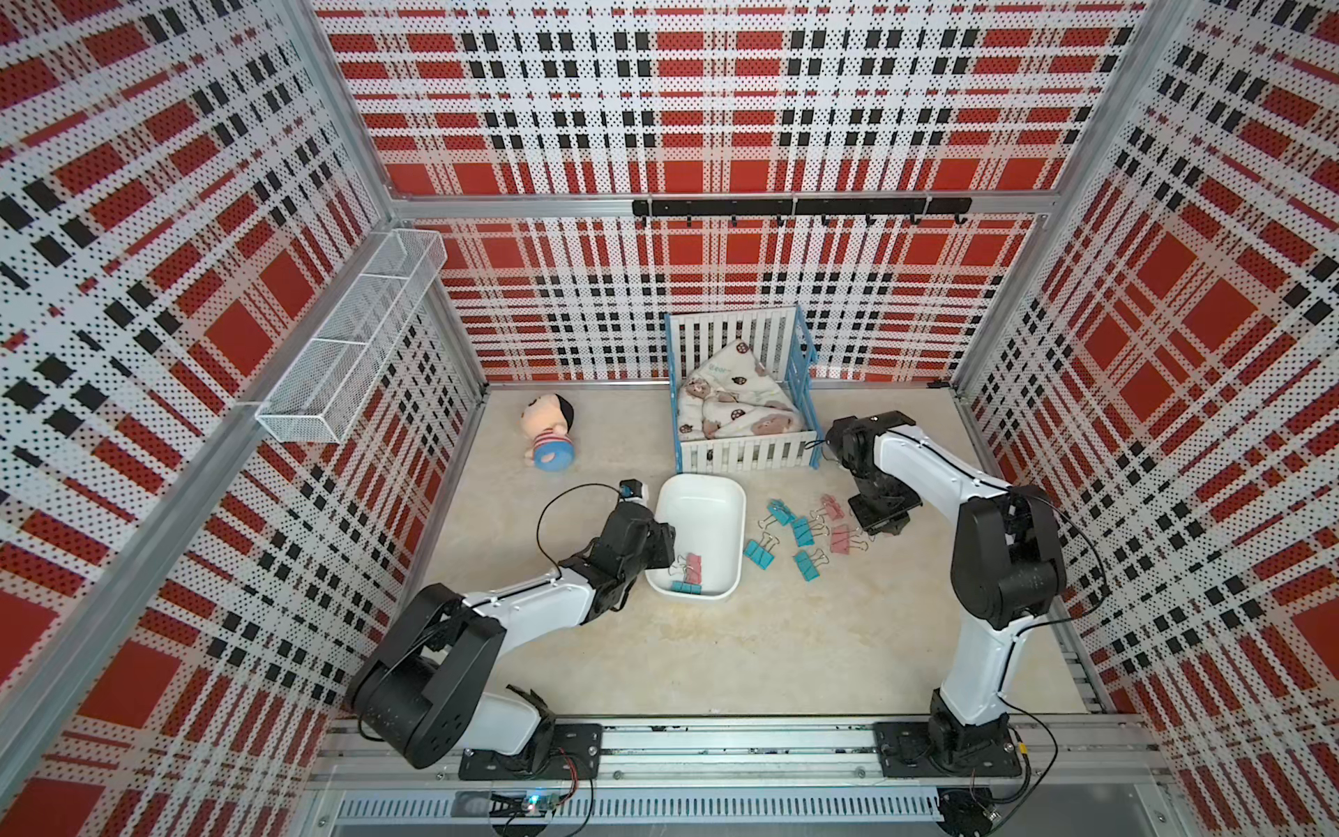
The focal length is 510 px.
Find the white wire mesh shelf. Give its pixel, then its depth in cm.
(317, 399), 69.6 cm
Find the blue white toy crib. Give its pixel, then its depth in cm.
(744, 397), 117.5 cm
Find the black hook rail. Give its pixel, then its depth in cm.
(917, 210), 89.9 cm
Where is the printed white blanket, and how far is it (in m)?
(731, 395), 1.185 m
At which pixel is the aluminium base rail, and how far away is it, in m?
(658, 773), 0.742 m
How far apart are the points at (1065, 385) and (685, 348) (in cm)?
73.8
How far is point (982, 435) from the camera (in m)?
1.193
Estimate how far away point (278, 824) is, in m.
0.683
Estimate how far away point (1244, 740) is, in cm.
63.4
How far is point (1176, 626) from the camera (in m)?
0.721
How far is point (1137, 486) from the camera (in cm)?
78.3
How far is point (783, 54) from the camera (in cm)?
75.3
